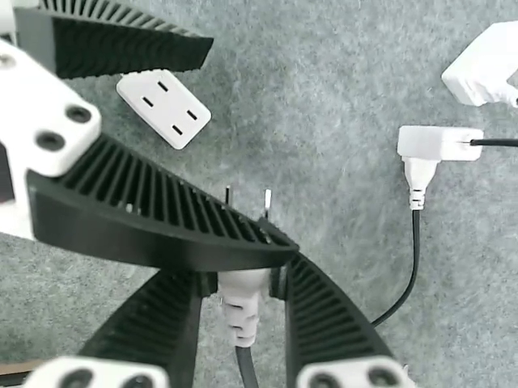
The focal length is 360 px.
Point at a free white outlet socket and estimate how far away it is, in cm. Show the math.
Location: (163, 106)
Opposite edges: (144, 120), (181, 83)
Apparent size = √((181 − 144)² + (120 − 83)²) = 52 px
True size ≈ 3.0 cm
Distance = focal length × true size ÷ apparent size = 360 × 3.0 ÷ 52 = 20.8 cm
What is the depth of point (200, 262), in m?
0.09
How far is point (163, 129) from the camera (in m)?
0.21
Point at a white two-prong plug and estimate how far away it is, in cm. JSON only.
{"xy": [244, 303], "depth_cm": 12.6}
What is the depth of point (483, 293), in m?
0.30
